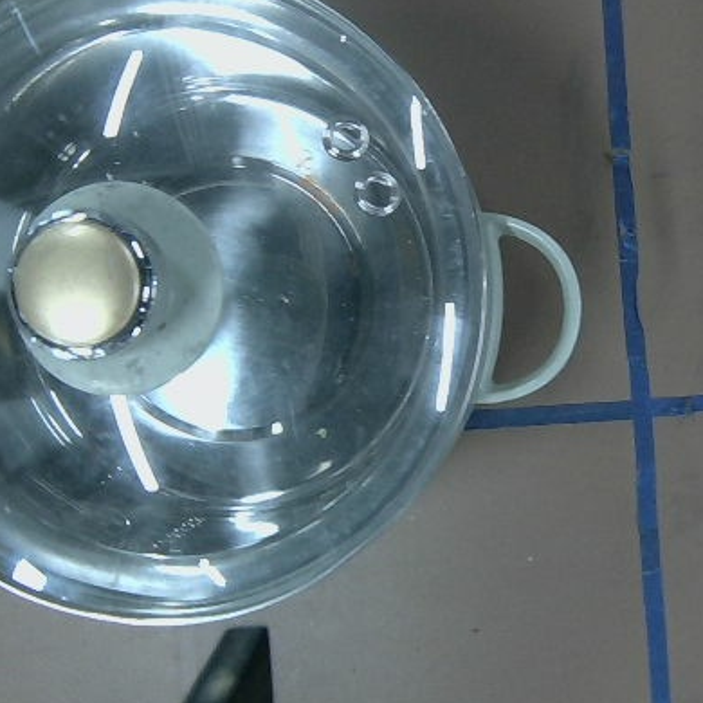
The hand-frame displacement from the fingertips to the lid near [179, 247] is 10.2 centimetres to the left, 7.7 centimetres up and 11.5 centimetres forward.
